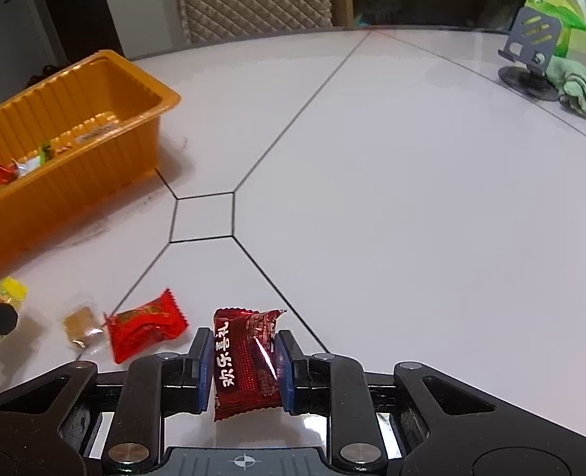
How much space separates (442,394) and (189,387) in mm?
59

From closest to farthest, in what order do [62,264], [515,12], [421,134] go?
1. [62,264]
2. [421,134]
3. [515,12]

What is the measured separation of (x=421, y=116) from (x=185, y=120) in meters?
0.234

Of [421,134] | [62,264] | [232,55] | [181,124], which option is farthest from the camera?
[232,55]

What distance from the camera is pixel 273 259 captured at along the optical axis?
0.253m

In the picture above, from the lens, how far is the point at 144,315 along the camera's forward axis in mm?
204

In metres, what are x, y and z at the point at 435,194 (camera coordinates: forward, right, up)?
(0.283, 0.108, 0.032)

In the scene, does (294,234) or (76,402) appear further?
(294,234)

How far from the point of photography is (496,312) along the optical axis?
0.704ft

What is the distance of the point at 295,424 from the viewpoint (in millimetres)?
182

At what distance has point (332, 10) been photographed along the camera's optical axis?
995 millimetres

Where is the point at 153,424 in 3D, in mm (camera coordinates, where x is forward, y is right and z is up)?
(62, -24, -34)

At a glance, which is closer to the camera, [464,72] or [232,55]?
[464,72]

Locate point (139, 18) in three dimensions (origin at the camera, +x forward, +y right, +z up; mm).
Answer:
(1189, -529, 798)

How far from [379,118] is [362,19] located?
935 mm

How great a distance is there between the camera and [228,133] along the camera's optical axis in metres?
0.355

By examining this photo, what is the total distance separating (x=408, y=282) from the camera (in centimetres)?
23.4

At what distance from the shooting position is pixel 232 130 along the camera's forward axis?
0.359 meters

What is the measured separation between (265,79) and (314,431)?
1.221ft

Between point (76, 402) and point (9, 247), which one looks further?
point (9, 247)

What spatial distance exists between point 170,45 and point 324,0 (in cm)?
62.6

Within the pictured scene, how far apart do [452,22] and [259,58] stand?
3.633 ft

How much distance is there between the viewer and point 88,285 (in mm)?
247
